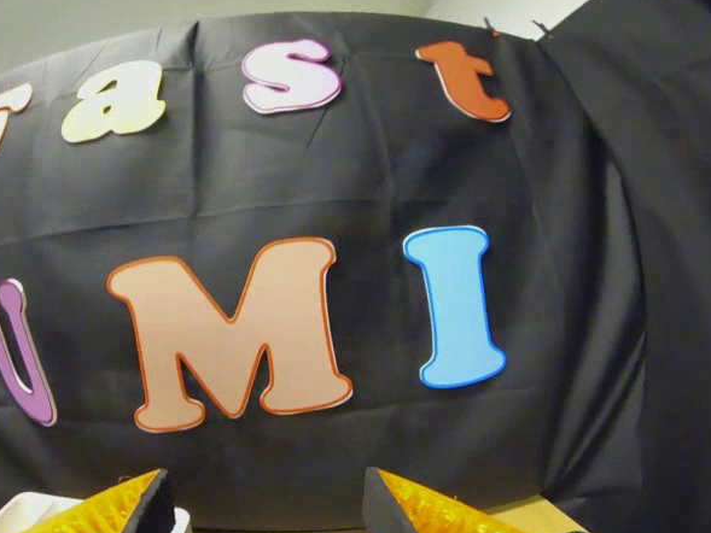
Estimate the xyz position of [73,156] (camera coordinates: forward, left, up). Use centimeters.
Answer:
(45.2, 41.0, 21.0)

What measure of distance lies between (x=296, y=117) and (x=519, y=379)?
0.582m

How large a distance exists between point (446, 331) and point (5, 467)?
87.3 centimetres

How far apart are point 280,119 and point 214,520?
0.738m

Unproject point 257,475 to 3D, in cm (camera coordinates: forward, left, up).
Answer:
(47.5, 13.1, -34.6)

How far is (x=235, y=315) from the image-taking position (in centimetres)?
48.7

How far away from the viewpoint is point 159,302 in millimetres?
461

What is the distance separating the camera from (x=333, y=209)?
0.556 meters

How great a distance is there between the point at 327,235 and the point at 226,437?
356 millimetres

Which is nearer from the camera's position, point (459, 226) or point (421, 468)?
point (421, 468)

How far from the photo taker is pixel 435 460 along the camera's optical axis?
52.2cm

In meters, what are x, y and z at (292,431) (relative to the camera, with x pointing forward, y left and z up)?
(0.489, 0.080, -0.260)

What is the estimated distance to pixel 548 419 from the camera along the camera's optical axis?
1.832 feet

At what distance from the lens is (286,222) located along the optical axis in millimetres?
531

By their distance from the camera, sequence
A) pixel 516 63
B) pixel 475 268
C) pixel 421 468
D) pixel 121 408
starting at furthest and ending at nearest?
1. pixel 516 63
2. pixel 475 268
3. pixel 421 468
4. pixel 121 408

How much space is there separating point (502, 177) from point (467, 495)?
2.053 feet

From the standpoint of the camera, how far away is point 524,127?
702 mm

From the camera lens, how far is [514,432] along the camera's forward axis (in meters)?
0.546

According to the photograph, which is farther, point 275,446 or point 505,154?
point 505,154

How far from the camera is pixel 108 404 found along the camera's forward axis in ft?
1.434

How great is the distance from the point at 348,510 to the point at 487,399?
293 millimetres

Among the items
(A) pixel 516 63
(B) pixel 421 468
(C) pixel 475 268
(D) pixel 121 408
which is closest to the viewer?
(D) pixel 121 408
